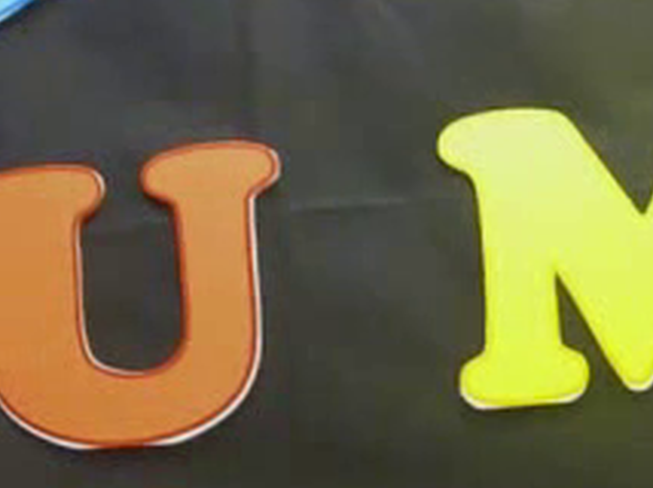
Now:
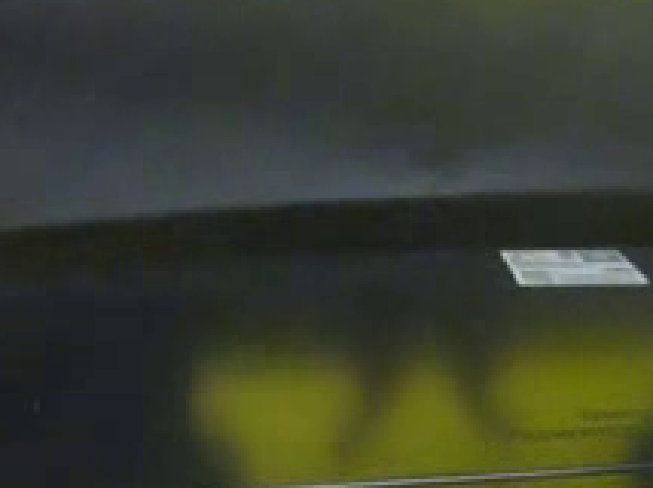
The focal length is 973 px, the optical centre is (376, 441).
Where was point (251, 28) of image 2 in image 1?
[528, 450]
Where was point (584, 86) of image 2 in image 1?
out of view
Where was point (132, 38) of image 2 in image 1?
[447, 456]
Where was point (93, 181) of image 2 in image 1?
out of view
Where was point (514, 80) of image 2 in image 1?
out of view
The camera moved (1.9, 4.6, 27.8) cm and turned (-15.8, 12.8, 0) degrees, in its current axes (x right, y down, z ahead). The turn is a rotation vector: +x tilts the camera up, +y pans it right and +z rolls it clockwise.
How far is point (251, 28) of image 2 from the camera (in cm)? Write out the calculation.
Match in image 1: (528, 450)
Lens distortion: too large to triangulate
Depth by eye: about 47.0 cm
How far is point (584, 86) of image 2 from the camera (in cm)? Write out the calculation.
Match in image 1: out of view, so can't triangulate
Depth by eye: about 50.4 cm
